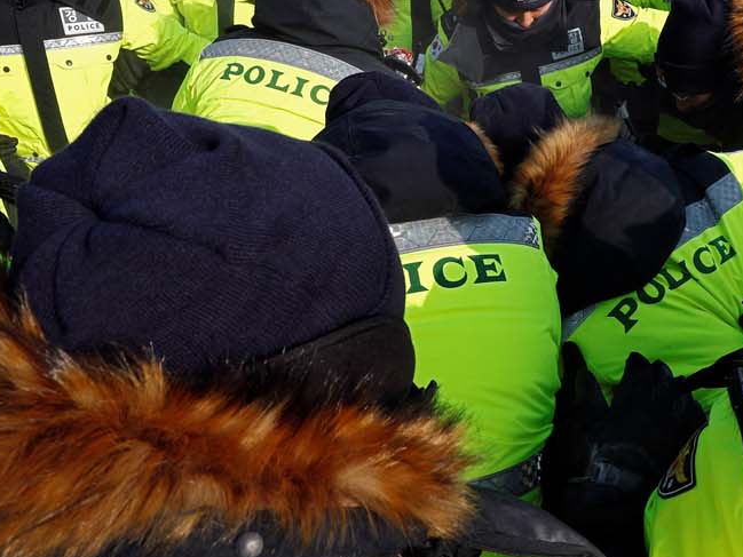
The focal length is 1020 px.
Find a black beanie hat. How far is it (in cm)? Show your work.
Location: (206, 237)
Edges: (17, 224), (398, 263)
Apparent size = sqrt((398 - 17)^2 + (263 - 224)^2) = 383 px
Physical size ≈ 21.9 cm
Distance from the camera = focal length * physical size / apparent size = 1020 * 21.9 / 383 = 58.3 cm
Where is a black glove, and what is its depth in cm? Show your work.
Location: (614, 440)
Edges: (566, 520), (661, 364)
Apparent size = sqrt((661 - 566)^2 + (520 - 364)^2) = 183 px
Physical size ≈ 17.3 cm
Distance from the camera = focal length * physical size / apparent size = 1020 * 17.3 / 183 = 96.4 cm
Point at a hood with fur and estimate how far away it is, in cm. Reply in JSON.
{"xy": [88, 444], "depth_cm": 50.5}
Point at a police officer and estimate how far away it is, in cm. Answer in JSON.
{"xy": [194, 511], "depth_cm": 50.9}
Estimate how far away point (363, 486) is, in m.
0.553
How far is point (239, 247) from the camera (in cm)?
57.0
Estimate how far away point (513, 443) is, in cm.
107.3
